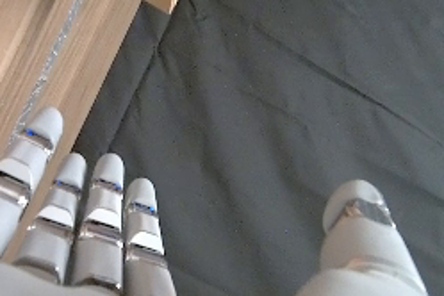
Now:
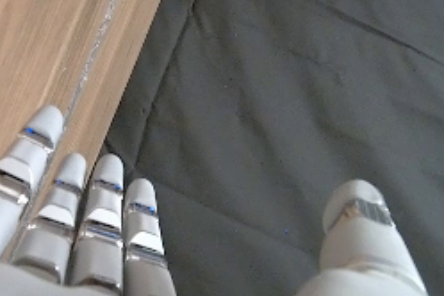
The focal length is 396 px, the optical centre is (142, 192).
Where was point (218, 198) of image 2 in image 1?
[175, 251]
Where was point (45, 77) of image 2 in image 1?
out of view
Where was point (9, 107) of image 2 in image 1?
out of view
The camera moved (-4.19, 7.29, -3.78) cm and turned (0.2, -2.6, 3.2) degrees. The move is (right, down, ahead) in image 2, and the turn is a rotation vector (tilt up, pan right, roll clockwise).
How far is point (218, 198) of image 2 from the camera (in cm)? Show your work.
Match in image 1: (175, 251)
Lens distortion: small, but non-square pixels can throw off triangulation
Depth ≈ 65.1 cm
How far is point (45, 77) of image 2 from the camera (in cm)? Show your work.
Match in image 1: out of view, so can't triangulate
Depth ≈ 30.3 cm
